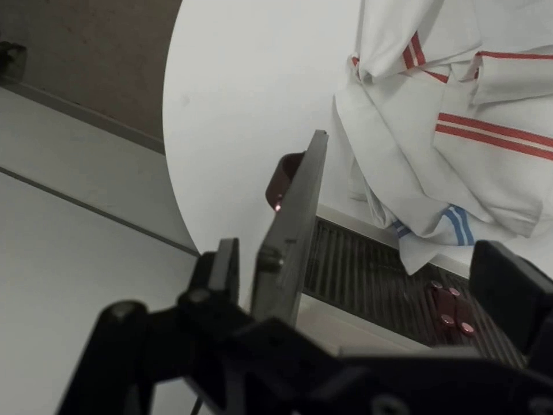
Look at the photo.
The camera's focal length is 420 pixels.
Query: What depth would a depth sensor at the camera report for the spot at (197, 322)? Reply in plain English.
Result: Depth: 106 mm.
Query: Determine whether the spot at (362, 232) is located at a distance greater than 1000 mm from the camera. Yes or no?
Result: No
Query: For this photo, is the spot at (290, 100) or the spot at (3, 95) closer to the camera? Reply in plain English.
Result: The spot at (290, 100) is closer.
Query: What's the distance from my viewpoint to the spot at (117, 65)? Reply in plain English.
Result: Approximately 1437 mm.
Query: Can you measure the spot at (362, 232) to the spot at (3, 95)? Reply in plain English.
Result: Looks like 1339 mm.
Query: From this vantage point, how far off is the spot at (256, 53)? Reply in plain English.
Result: Maybe 616 mm.
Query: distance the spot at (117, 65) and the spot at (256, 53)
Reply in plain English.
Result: About 1001 mm, straight-line.
